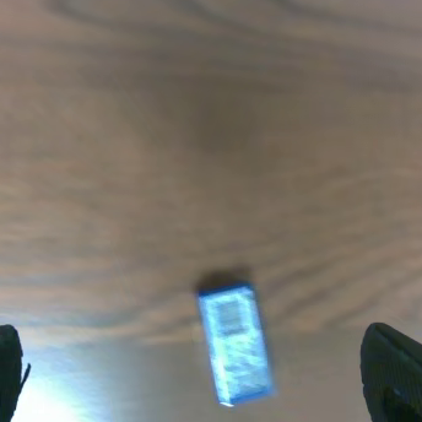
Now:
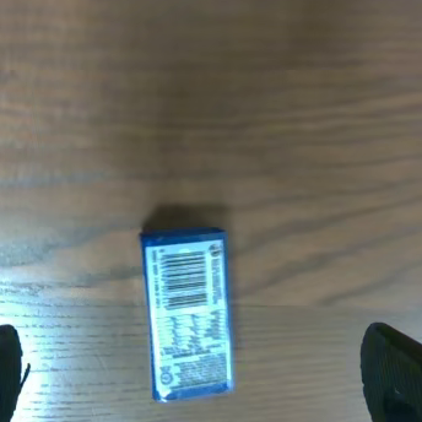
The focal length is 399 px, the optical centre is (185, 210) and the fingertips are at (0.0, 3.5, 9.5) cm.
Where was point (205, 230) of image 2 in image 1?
[237, 284]
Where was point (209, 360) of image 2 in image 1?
[256, 372]
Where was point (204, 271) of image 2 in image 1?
[242, 311]
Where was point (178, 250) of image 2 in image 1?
[223, 299]
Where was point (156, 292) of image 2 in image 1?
[213, 328]
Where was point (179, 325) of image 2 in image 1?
[232, 350]
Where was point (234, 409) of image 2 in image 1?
[278, 407]
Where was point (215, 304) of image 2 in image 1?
[253, 333]
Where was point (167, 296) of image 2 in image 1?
[220, 329]
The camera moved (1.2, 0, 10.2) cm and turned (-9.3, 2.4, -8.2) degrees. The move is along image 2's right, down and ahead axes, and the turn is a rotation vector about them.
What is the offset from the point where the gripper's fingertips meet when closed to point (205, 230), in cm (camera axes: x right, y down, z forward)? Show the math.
Same point in image 1: (237, 284)
Lens distortion: small
With the camera's turn undone = (237, 284) rotated by (9.3, -2.4, 8.2) degrees = (213, 224)
Shift in x = 213 - 205 = 8 px, too small to triangulate
Estimated depth ≈ 19.2 cm
Right of the camera = (x - centre x) · depth / focal length = (205 - 185) · 19.2 / 399 = 1.0 cm
Down from the camera = (y - centre y) · depth / focal length = (230 - 210) · 19.2 / 399 = 1.0 cm
Offset = (right, down, depth) - fingertips = (1.0, 1.0, 19.2) - (0.0, 3.5, 9.5) = (1.0, -2.5, 9.7) cm
Would the fingertips close on that exact spot? no
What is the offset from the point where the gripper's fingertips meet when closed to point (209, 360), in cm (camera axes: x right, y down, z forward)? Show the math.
Same point in image 1: (256, 372)
Lens distortion: small
With the camera's turn undone = (256, 372) rotated by (9.3, -2.4, 8.2) degrees = (218, 307)
Shift in y = 307 - 360 = -53 px
Pixels from centre = 307 - 210 = 97 px
Depth = (focal length · move down - pixels from centre · move ahead) / shift = (399 · 0 - 97 · 10.2) / (-53) = (0 - 989.4) / (-53) = -989.4 / (-53) = 18.7 cm
Right of the camera = (x - centre x) · depth / focal length = (209 - 185) · 18.7 / 399 = 1.1 cm
Down from the camera = (y - centre y) · depth / focal length = (360 - 210) · 18.7 / 399 = 7.0 cm
Offset = (right, down, depth) - fingertips = (1.1, 7.0, 18.7) - (0.0, 3.5, 9.5) = (1.1, 3.5, 9.2) cm
Would the fingertips close on that exact spot? no
